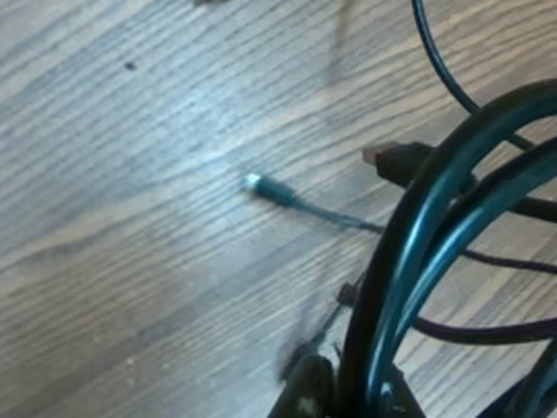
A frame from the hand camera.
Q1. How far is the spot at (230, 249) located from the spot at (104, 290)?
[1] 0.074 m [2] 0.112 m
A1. 1

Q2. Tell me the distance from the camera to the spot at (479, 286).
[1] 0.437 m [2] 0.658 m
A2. 1

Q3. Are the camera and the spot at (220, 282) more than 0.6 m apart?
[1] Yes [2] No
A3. 2

